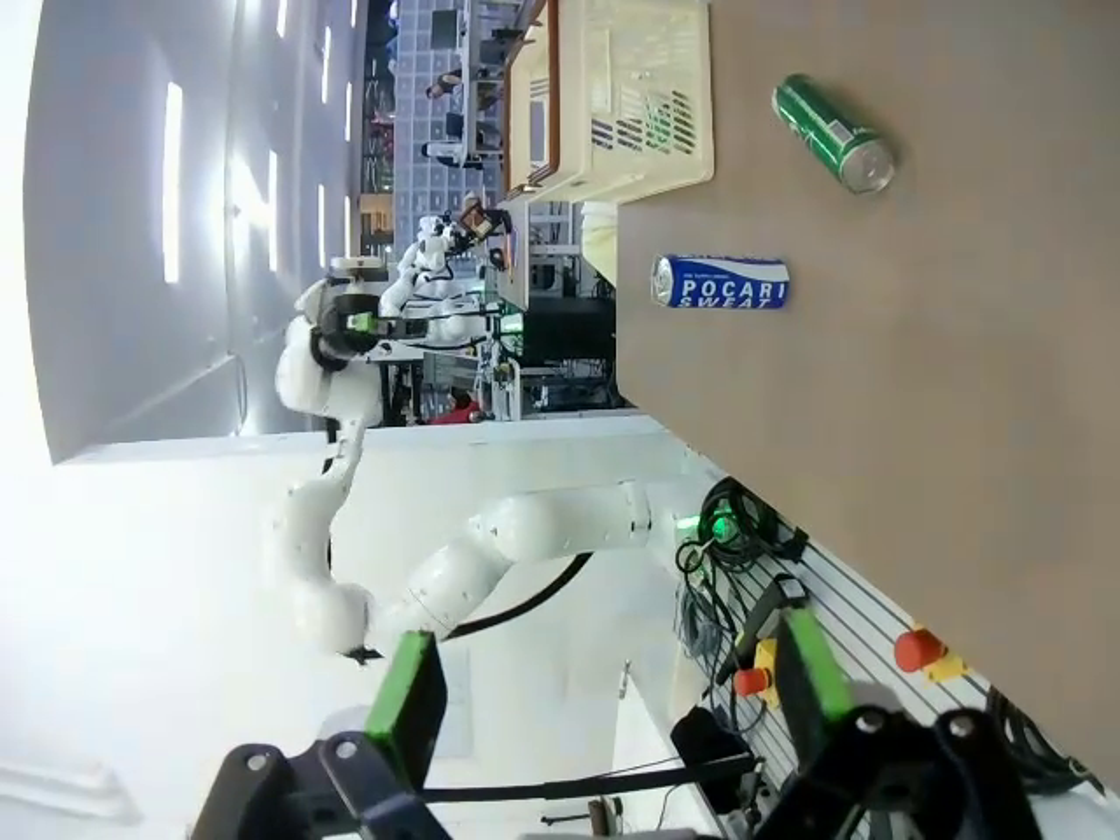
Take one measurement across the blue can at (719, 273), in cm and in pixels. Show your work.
True span ~ 4.9 cm
Endpoints: (719, 306), (720, 255)
Span in pixels = sqrt((720 - 719)**2 + (306 - 255)**2) = 51 px
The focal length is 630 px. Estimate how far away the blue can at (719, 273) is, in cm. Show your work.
Distance from the camera = focal length * true span / span in pixels = 630 * 4.9 / 51 = 60.5 cm
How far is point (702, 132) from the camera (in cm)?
70.0
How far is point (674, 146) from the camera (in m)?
0.702
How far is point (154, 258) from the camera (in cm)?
216.7
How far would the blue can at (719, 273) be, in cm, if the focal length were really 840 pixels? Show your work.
Distance from the camera = focal length * true span / span in pixels = 840 * 4.9 / 51 = 80.7 cm
